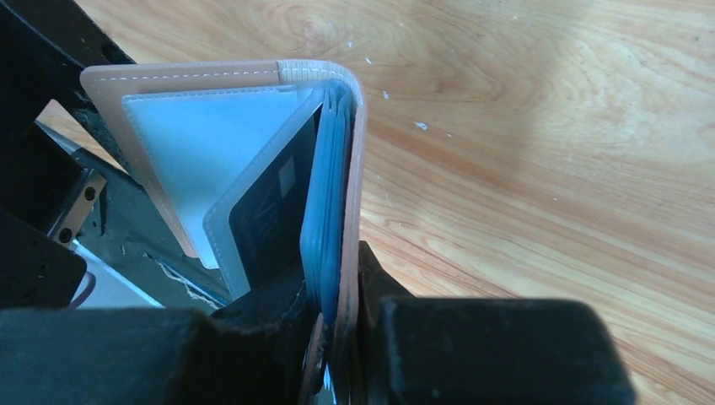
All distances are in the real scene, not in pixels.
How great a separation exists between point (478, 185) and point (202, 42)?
0.21m

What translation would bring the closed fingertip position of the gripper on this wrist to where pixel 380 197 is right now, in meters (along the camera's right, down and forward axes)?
(0.022, -0.020, 0.072)

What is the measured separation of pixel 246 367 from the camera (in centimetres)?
5.1

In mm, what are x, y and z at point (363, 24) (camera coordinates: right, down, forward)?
(5, -95, 194)

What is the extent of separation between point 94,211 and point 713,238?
47.6 centimetres

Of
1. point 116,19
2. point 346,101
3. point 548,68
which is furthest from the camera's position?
point 116,19

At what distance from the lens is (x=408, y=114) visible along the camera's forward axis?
0.648 ft

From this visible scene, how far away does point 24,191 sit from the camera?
134 mm

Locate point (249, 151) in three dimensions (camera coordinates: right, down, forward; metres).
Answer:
(-0.037, -0.017, 0.127)

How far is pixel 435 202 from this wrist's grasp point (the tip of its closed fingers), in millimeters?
79

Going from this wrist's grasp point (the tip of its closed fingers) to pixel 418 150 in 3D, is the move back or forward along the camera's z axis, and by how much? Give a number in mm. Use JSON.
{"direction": "forward", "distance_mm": 52}

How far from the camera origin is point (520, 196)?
7.23 inches

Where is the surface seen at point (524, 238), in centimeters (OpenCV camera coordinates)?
(9.0, 2.0, 18.9)

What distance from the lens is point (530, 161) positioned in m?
0.18

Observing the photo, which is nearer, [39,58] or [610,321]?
[39,58]

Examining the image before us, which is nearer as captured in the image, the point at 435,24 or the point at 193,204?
the point at 193,204

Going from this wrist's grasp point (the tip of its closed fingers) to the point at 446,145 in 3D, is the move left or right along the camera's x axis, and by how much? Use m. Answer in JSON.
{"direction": "right", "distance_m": 0.055}

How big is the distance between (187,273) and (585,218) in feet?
1.04

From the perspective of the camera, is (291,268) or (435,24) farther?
(435,24)

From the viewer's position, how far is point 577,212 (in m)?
0.17

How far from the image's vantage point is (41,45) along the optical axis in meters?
0.10

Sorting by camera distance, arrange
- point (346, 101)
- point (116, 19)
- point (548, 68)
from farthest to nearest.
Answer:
point (116, 19), point (548, 68), point (346, 101)

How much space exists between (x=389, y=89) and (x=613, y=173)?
115mm

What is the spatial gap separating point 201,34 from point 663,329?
31.8 centimetres

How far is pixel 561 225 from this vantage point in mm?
179

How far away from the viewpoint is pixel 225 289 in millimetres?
319

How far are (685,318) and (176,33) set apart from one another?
0.34 metres
